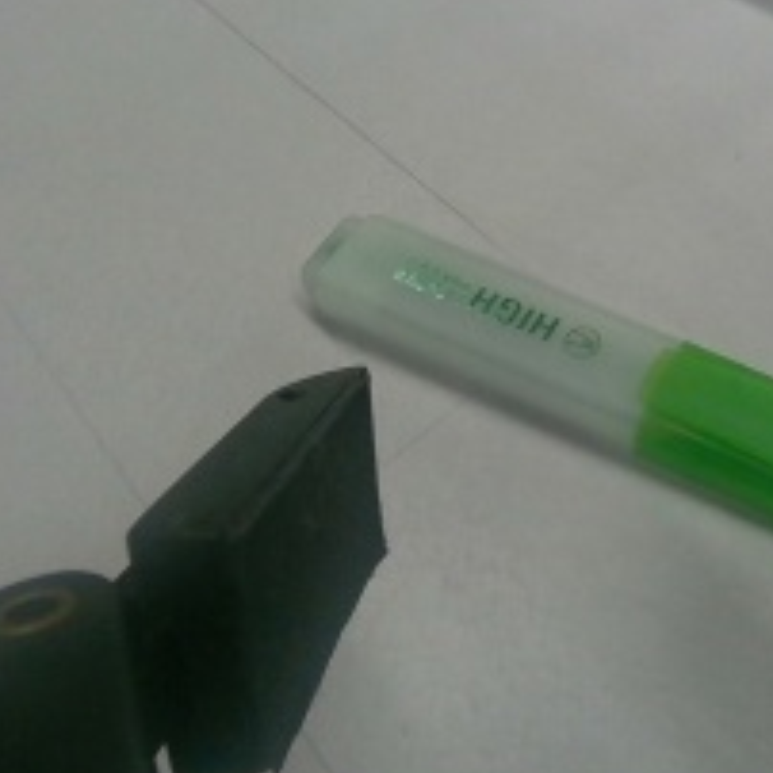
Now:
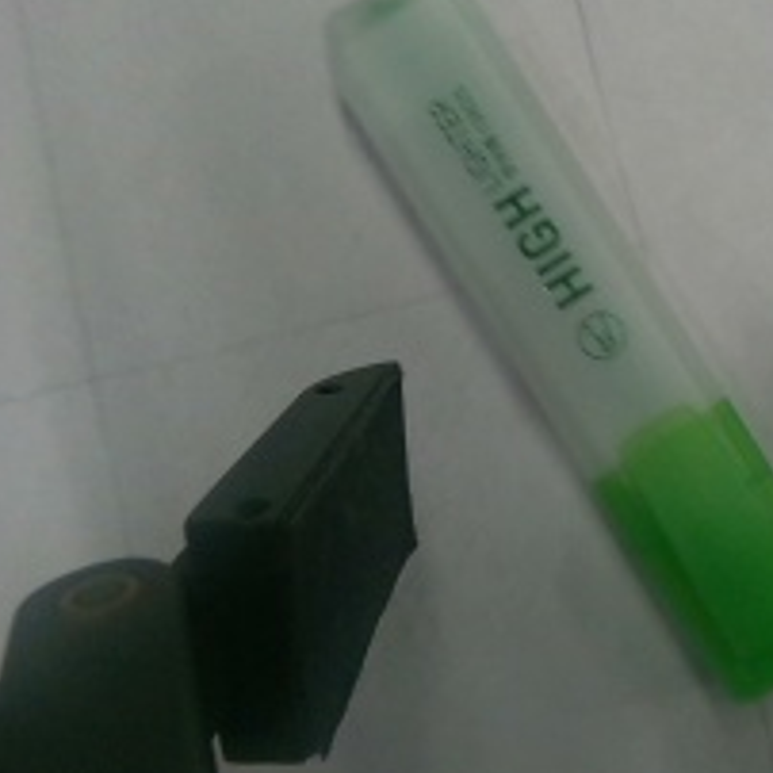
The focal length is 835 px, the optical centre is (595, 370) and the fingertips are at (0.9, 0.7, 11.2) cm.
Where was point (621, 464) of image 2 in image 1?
[647, 409]
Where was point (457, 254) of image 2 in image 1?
[452, 348]
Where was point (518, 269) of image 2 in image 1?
[502, 333]
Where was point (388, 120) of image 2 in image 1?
[367, 297]
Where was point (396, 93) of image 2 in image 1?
[366, 280]
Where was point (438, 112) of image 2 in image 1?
[401, 277]
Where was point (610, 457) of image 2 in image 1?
[632, 410]
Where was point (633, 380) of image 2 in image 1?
[622, 358]
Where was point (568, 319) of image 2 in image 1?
[553, 344]
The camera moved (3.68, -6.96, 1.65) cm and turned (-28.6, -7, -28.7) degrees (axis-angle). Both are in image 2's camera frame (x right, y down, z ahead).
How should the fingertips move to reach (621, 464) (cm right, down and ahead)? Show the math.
In image 1: (647, 409)
Lens distortion: small
Without the rotation = (647, 409) rotated by (28.6, 7, 28.7) degrees = (843, 33)
Disparity in y = 33 - 464 = -431 px
Pixels from centre = 33 - 370 = -337 px
Depth = (focal length × move down - pixels from centre × move ahead) / disparity = (835 × (-6.96) - (-337) × 1.65) / (-431) = (-5811.6 - (-556.05)) / (-431) = -5255.55 / (-431) = 12.2 cm
Right of the camera = (x - centre x) × depth / focal length = (621 - 595) × 12.2 / 835 = 0.4 cm
Down from the camera = (y - centre y) × depth / focal length = (464 - 370) × 12.2 / 835 = 1.4 cm
From the fingertips = (right, down, depth) - fingertips = (0.4, 1.4, 12.2) - (0.9, 0.7, 11.2) = (-0.5, 0.7, 1.0) cm
Between the fingers? maybe
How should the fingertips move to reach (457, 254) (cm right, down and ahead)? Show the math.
In image 1: (452, 348)
Lens distortion: small
Without the rotation = (452, 348) rotated by (28.6, 7, 28.7) degrees = (686, -147)
Disparity in y = -147 - 254 = -401 px
Pixels from centre = -147 - 370 = -517 px
Depth = (focal length × move down - pixels from centre × move ahead) / disparity = (835 × (-6.96) - (-517) × 1.65) / (-401) = (-5811.6 - (-853.05)) / (-401) = -4958.55 / (-401) = 12.4 cm
Right of the camera = (x - centre x) × depth / focal length = (457 - 595) × 12.4 / 835 = -2.0 cm
Down from the camera = (y - centre y) × depth / focal length = (254 - 370) × 12.4 / 835 = -1.7 cm
From the fingertips = (right, down, depth) - fingertips = (-2.0, -1.7, 12.4) - (0.9, 0.7, 11.2) = (-2.9, -2.4, 1.2) cm
Between the fingers? no
